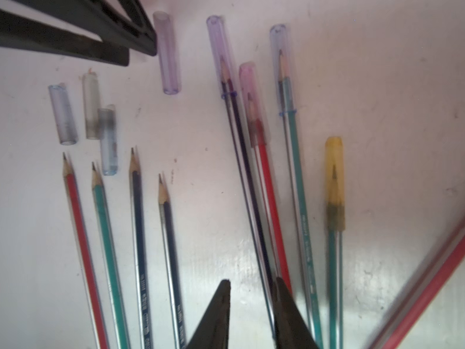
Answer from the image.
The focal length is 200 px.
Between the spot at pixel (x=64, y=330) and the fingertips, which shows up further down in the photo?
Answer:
In the photo, the spot at pixel (x=64, y=330) appears further down.
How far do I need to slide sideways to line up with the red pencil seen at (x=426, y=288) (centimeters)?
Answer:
8.9 cm right, more or less.
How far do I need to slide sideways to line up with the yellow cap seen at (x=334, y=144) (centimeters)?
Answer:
4.5 cm right, more or less.
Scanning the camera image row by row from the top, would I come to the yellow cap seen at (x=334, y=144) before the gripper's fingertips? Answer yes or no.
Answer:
Yes.
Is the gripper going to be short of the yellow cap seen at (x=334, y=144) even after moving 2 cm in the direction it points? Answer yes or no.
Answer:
yes
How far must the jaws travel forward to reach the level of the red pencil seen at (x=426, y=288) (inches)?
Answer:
Around 0.2 in to go.
